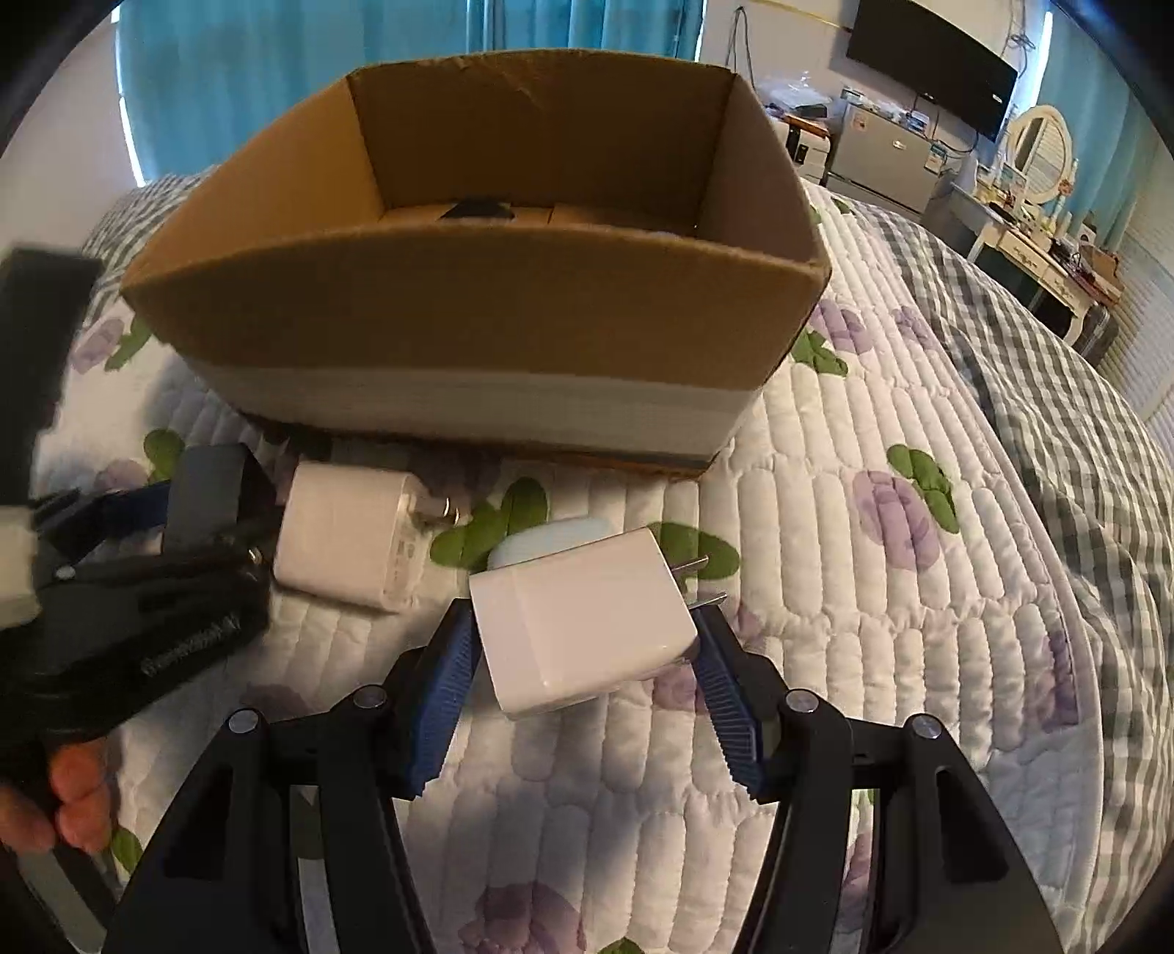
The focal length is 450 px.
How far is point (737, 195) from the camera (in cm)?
15.6
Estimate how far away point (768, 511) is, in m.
0.161
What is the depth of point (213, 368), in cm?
12.1
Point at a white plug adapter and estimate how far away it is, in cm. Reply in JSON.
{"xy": [583, 624], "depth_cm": 10.5}
